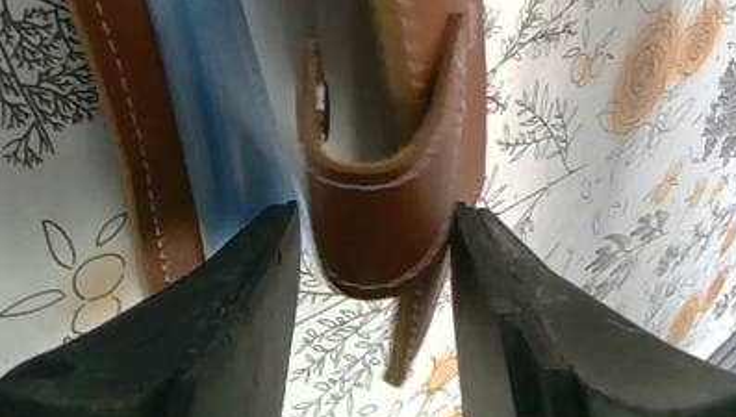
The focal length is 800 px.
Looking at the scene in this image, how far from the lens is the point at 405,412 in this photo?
245 mm

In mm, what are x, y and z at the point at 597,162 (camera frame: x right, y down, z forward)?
(78, -16, 268)

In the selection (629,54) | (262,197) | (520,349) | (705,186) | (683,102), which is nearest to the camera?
(520,349)

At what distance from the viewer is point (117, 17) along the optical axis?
0.375 ft

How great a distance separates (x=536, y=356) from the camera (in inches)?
3.08

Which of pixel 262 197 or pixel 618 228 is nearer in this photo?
pixel 262 197

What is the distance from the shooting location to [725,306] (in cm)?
50.3

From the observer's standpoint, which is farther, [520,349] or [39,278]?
[39,278]

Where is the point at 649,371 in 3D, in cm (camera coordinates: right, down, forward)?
(2.6, 1.5, 7.4)

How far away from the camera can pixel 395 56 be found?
0.328ft

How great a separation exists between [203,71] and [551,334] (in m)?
0.068

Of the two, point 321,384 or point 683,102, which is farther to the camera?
point 683,102

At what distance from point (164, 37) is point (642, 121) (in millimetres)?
207

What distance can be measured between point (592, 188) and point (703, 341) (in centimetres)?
27.5

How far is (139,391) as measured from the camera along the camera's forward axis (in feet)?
0.212

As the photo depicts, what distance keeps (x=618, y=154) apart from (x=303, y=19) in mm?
190

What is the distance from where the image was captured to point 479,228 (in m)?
0.126

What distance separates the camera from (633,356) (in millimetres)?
78

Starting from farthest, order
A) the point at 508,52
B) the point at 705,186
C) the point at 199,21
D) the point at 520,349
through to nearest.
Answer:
1. the point at 705,186
2. the point at 508,52
3. the point at 199,21
4. the point at 520,349

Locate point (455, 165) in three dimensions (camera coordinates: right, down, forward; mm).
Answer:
(12, -6, 109)

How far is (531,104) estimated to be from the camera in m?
0.218

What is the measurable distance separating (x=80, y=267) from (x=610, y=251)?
0.227m
